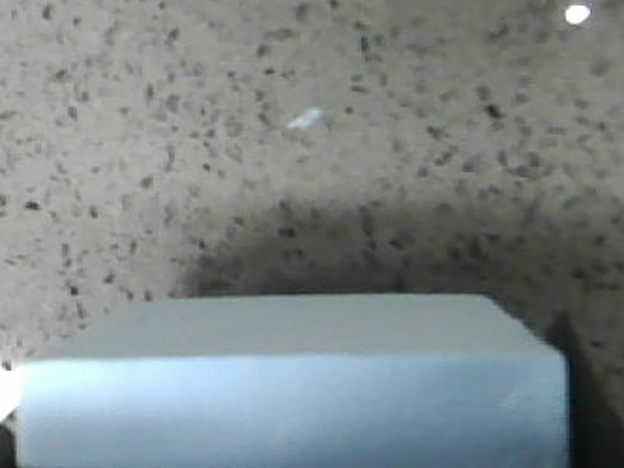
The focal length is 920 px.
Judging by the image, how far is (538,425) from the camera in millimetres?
98

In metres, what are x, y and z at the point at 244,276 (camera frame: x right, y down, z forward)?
(-0.012, 0.008, 0.170)

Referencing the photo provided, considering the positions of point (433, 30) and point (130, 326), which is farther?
point (433, 30)

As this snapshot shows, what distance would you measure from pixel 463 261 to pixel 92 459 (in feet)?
0.29

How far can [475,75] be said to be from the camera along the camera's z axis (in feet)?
0.56

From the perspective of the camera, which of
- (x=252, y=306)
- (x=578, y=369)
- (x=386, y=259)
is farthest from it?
(x=386, y=259)

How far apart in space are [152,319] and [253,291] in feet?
0.14

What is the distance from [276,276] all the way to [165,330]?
5.1cm

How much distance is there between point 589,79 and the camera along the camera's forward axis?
0.17m

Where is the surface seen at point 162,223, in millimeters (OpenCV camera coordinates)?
(-28, -2, 171)

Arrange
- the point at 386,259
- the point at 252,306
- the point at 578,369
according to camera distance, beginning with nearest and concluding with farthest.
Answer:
the point at 578,369
the point at 252,306
the point at 386,259

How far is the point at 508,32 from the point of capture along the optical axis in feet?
0.56

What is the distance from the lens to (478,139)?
0.17 metres

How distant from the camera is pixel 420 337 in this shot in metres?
0.11

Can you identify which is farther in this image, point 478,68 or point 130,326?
point 478,68

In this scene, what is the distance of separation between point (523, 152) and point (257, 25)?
2.13 inches

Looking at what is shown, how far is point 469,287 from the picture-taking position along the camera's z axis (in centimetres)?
16.9

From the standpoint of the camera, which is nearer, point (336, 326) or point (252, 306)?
point (336, 326)

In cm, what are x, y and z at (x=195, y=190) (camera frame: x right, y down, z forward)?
(-2.2, -0.8, 17.0)

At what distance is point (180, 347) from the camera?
0.349 ft

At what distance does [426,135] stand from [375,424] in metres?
0.08

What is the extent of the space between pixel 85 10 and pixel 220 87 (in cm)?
3.0

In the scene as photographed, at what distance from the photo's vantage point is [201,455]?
0.322ft
